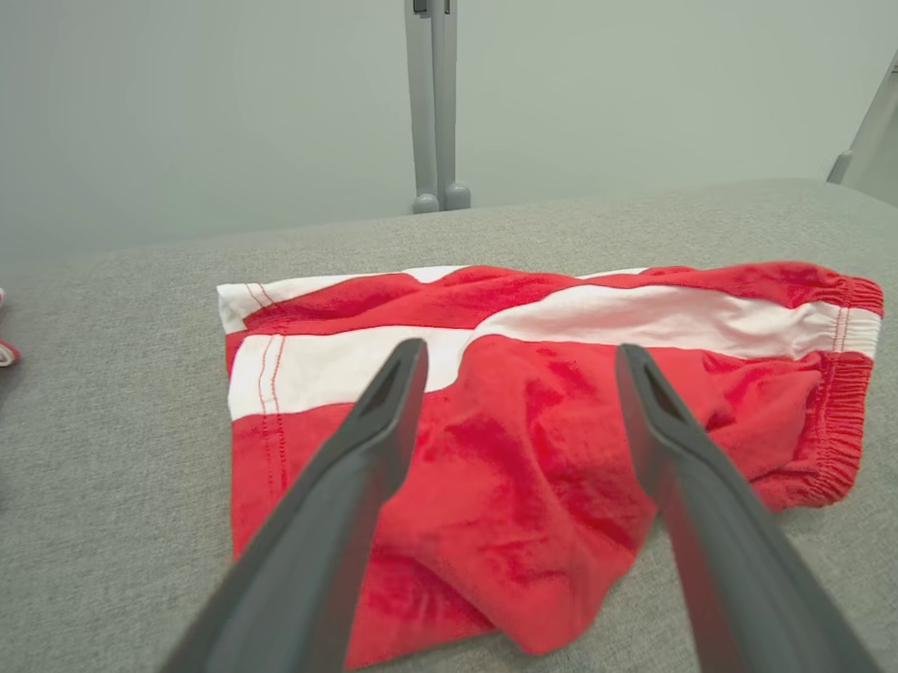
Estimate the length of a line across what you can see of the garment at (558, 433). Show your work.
Physical size ≈ 15.3 cm
Opposite edges: (548, 274), (571, 639)
Apparent size = √((571 − 548)² + (639 − 274)²) = 366 px
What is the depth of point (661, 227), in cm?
38.9
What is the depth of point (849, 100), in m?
0.930
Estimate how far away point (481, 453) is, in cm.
16.1
